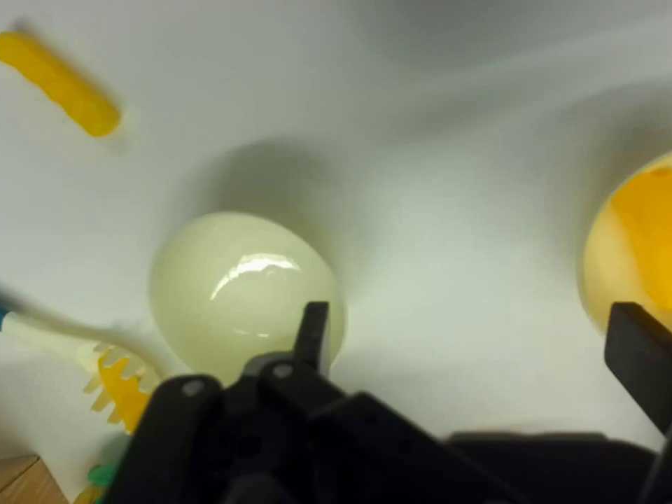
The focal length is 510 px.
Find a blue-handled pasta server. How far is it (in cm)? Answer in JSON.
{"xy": [49, 339], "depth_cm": 26.3}
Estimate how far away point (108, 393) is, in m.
0.263
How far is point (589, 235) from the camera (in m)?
0.180
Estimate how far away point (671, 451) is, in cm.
8.2
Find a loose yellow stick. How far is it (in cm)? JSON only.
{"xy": [57, 83], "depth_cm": 20.7}
